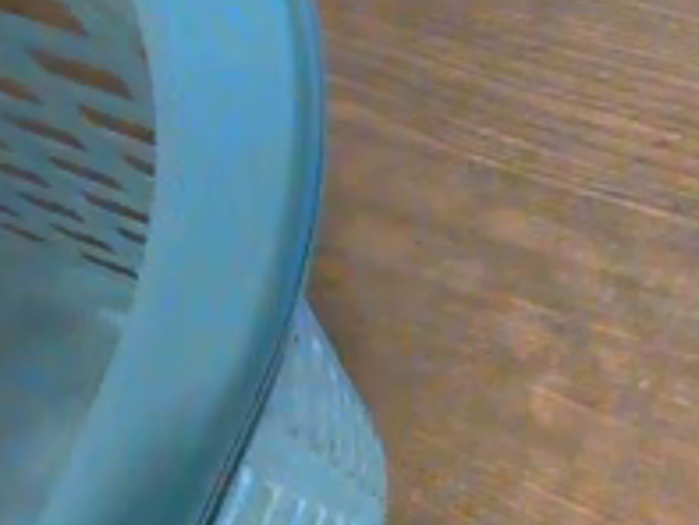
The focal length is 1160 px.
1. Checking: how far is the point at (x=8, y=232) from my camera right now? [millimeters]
428 millimeters
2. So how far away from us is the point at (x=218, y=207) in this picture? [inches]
5.0 inches
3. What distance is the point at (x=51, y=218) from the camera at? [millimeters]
364 millimeters
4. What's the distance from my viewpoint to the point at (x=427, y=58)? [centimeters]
44.0 centimeters
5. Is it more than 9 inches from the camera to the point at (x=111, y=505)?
no
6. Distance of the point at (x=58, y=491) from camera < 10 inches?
yes
